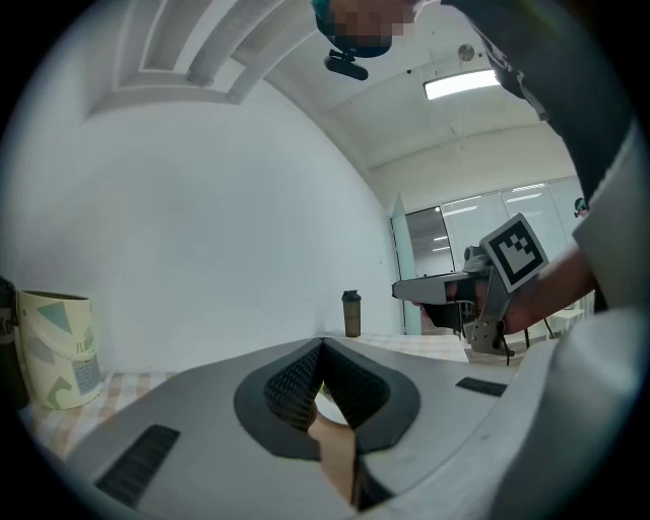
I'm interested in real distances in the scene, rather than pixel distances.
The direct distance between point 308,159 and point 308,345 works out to 1.1 meters.
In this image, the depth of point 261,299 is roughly 0.5 meters.
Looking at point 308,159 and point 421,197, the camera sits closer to point 308,159.
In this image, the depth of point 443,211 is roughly 2.4 meters.
